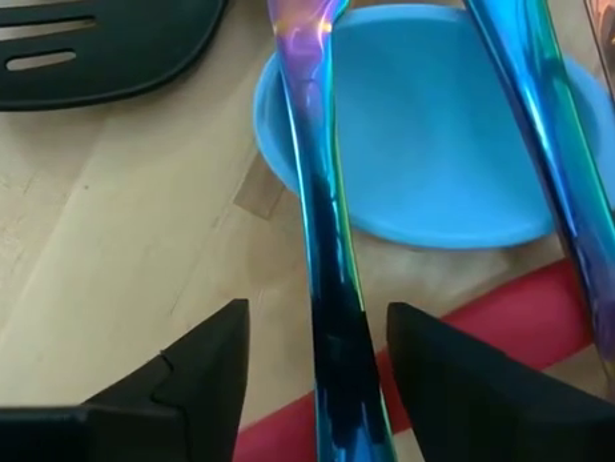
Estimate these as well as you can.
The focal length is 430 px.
### If this image is rotated 90 degrees clockwise, would the red handle at [489, 320] end up below or above the gripper? Return JSON.
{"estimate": "below"}

### If the photo were rotated 90 degrees clockwise, which would be further right: the red handle at [489, 320] or the iridescent purple-blue stick at [320, 228]? Return JSON.
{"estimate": "the iridescent purple-blue stick"}

### To widen the gap between the iridescent purple-blue stick at [320, 228] and the black slotted spatula at [37, 48] by moving only the iridescent purple-blue stick at [320, 228], should it be shoved left or right in the image? Return JSON.
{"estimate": "right"}

### Numbering the items starting from the image's right edge, which gets number 1, the iridescent purple-blue stick at [320, 228] or the black slotted spatula at [37, 48]? Return JSON.
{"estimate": "the iridescent purple-blue stick"}

### To drag a selection box from the center of the black slotted spatula at [37, 48] to the center of the iridescent purple-blue stick at [320, 228] in top-origin pixel coordinates, would the y displacement be negative or positive? Return JSON.
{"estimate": "positive"}

### Would you disagree or agree with calling it a mistake to say the red handle at [489, 320] is left of the gripper from the camera's view? Return JSON.
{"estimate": "agree"}

